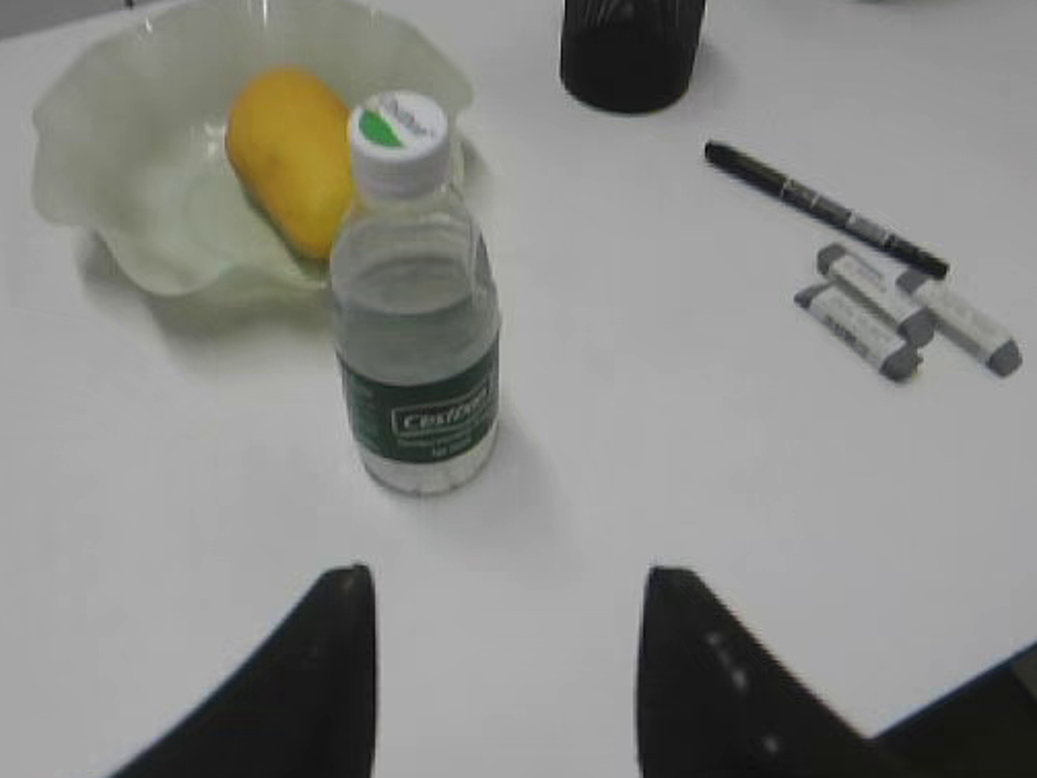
Prompt: If you convert top-origin pixel y to y-up coordinates using y' = height - y, which has the larger y', the white cap at (396, 126) or the bottle at (415, 312)?
Response: the white cap

Prompt: If I'm setting the bottle at (415, 312) down, will it need less room than the white cap at (396, 126)?
Response: no

